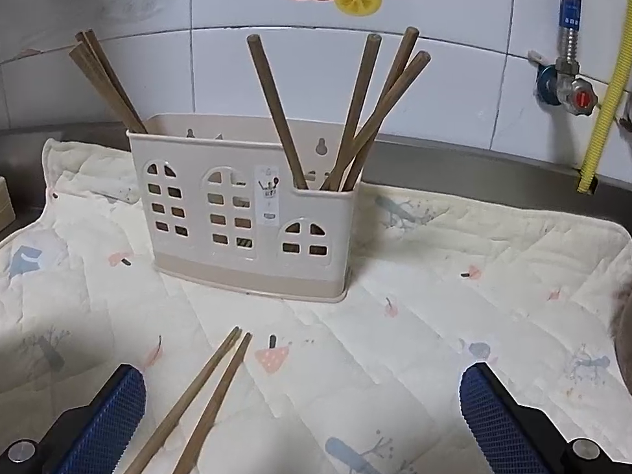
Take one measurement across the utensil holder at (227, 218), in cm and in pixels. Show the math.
Actual size: about 15.5 cm
Edges: (229, 288), (246, 117)
Size in pixels = sqrt((246 - 229)^2 + (288 - 117)^2) = 172 px
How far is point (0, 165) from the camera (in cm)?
47.8
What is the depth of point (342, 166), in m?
0.267
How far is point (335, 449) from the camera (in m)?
0.234
